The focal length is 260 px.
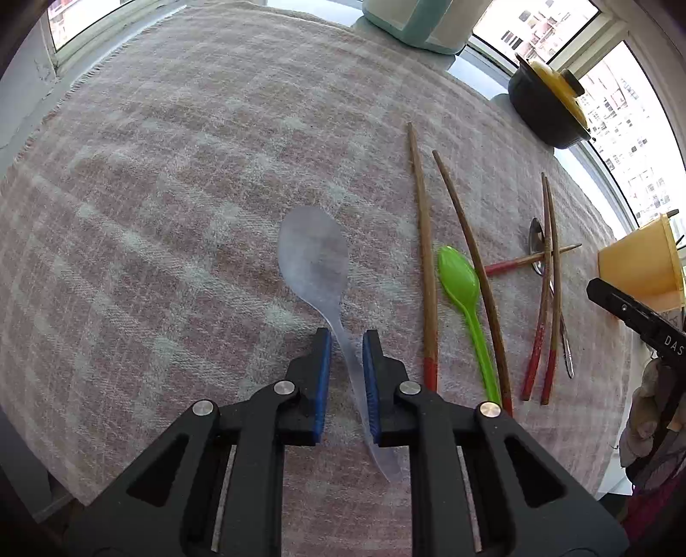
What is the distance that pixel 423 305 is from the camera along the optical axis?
0.478ft

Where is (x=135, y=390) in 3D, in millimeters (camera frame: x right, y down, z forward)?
(-105, 61, 91)

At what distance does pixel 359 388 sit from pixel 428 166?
156 millimetres

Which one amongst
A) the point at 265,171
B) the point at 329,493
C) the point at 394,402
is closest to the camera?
the point at 394,402

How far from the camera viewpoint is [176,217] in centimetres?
12.0

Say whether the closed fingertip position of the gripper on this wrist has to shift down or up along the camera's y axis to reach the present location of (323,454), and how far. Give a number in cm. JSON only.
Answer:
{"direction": "down", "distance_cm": 5.8}

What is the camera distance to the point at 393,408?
0.070m

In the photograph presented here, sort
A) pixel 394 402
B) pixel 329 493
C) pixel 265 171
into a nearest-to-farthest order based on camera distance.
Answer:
pixel 394 402
pixel 329 493
pixel 265 171

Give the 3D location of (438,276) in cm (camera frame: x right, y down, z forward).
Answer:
(5.7, 0.4, 15.4)

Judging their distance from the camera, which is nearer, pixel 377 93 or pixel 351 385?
pixel 351 385

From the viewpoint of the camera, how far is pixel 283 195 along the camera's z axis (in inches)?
5.52

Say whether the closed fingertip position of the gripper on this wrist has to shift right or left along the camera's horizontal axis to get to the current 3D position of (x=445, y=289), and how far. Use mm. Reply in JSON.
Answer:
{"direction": "right", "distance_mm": 61}

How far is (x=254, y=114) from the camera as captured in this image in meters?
0.151

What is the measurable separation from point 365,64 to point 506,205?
0.619 feet

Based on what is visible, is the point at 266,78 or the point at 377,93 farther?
the point at 377,93

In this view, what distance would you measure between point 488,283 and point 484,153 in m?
0.139

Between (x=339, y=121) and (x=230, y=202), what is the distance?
9.7 cm

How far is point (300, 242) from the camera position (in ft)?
0.446

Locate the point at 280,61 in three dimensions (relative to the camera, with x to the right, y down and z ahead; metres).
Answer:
(-0.056, -0.185, 0.174)

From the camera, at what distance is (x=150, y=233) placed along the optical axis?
114mm

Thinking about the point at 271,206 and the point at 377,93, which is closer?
the point at 271,206

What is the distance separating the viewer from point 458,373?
0.141m

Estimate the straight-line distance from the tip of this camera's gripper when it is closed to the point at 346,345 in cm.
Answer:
0.4

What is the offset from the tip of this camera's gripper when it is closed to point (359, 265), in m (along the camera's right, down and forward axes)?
(0.009, -0.037, 0.011)

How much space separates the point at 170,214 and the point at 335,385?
0.125 m

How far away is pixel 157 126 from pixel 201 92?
4.4 cm

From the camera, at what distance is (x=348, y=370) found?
4.92 inches
